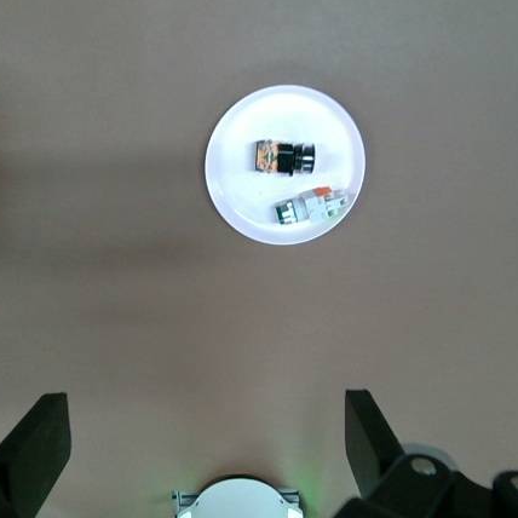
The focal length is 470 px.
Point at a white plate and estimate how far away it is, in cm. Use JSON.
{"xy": [287, 113], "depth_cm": 52.9}
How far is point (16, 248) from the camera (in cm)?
57.9
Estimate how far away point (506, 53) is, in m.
0.519
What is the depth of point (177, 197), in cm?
56.3
